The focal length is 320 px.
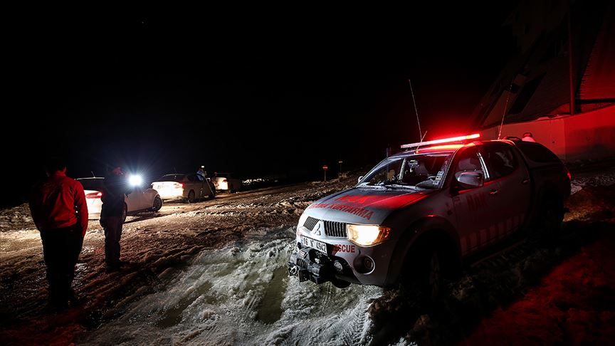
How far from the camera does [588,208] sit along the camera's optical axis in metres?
6.59

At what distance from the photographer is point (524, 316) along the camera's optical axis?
309cm

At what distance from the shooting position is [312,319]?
357 centimetres

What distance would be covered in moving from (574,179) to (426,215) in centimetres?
908

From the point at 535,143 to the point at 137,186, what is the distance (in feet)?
37.6

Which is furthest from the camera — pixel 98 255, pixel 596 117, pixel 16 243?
pixel 596 117

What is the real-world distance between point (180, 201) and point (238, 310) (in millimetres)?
12711

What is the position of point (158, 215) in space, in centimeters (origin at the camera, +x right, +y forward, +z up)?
(-518, 1105, -147)

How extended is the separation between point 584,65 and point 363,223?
17.2 meters

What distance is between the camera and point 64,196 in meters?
4.24

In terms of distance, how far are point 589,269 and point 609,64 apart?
51.0 ft

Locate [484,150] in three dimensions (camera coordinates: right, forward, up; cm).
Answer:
(249, 447, 32)

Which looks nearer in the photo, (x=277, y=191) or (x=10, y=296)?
(x=10, y=296)

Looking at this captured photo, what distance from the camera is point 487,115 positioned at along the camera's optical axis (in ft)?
64.7

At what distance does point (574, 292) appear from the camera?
3404 mm

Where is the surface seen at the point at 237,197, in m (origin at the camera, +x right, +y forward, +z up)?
(-3.41, 15.49, -1.20)

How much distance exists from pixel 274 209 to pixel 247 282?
212 inches

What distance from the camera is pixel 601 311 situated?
9.91 feet

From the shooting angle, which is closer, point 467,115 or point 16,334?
point 16,334

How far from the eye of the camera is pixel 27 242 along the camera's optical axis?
25.4ft

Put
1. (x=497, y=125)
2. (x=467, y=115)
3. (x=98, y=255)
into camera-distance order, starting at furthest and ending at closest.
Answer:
(x=467, y=115), (x=497, y=125), (x=98, y=255)

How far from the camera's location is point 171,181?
14203 millimetres
